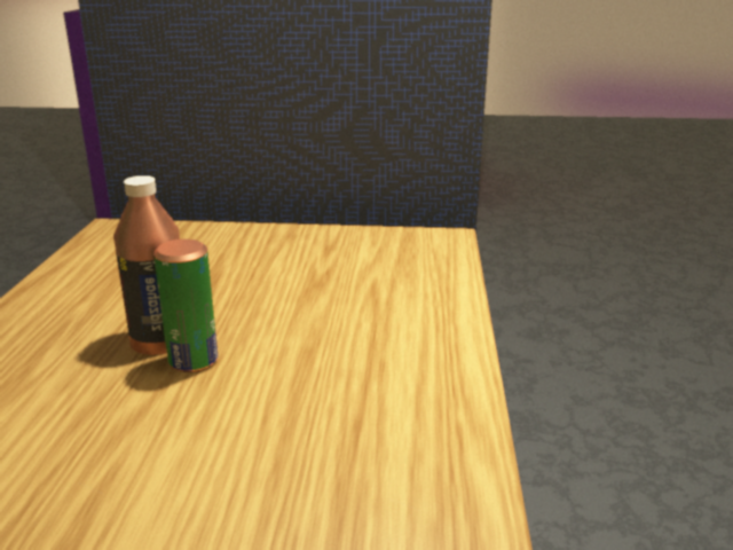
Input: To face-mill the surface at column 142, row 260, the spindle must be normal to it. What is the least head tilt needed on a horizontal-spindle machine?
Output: 0°
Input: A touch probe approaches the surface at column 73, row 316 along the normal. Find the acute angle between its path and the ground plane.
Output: 90°
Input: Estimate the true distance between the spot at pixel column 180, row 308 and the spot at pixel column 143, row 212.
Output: 0.11 metres
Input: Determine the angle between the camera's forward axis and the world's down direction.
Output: 65°
